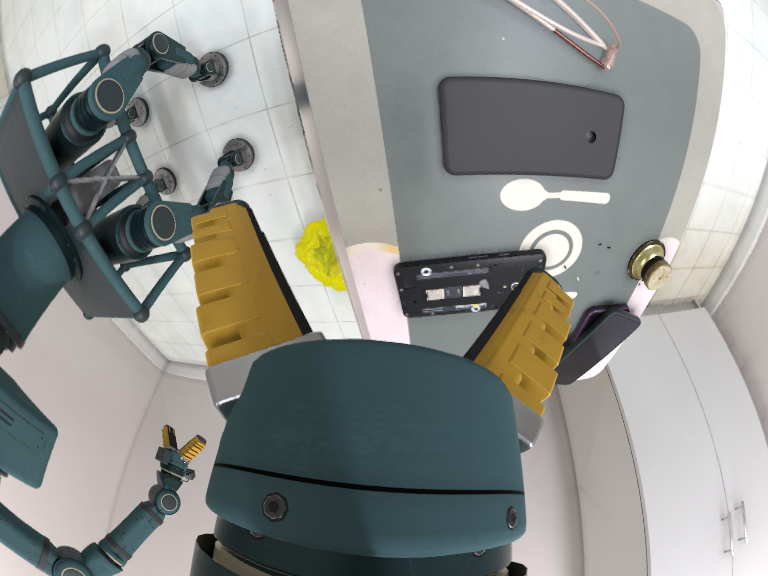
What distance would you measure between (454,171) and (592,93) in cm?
12.7

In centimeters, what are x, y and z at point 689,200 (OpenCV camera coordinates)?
(31.9, -9.1, 17.4)

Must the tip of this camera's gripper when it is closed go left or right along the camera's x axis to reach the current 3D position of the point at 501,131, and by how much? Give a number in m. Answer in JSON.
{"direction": "right", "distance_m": 0.080}

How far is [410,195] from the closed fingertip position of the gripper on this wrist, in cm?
12.2

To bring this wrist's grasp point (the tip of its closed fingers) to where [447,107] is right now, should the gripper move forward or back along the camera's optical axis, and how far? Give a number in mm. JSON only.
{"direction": "forward", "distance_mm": 48}

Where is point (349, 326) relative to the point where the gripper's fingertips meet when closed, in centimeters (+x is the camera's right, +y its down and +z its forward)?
(-13.9, 16.4, 103.1)

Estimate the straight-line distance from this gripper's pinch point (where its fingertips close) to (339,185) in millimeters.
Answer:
128

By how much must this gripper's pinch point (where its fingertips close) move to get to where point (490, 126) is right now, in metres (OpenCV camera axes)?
(0.071, -0.100, 0.054)

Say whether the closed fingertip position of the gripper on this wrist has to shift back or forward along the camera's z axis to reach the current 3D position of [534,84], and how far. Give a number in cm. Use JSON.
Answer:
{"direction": "forward", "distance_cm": 2.7}

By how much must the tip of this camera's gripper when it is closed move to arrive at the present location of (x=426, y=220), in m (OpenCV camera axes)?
(0.033, -0.045, 0.118)

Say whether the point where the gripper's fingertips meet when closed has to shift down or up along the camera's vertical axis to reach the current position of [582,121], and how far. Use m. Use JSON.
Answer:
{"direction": "up", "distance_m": 0.111}

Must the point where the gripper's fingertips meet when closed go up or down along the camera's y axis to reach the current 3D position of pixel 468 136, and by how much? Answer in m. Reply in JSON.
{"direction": "up", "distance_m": 0.094}

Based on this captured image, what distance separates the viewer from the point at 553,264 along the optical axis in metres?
0.254

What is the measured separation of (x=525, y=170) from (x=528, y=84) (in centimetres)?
6.6

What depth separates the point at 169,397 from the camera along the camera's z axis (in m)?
1.418

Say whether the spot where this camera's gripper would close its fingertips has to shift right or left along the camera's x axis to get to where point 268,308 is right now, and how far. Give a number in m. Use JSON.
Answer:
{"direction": "left", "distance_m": 0.030}

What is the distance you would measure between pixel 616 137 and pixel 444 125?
14.2cm

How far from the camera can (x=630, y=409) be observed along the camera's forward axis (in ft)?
2.123

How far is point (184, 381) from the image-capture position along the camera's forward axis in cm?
150.5

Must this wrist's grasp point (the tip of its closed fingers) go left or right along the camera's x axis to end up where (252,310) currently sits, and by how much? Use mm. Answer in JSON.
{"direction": "left", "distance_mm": 34}
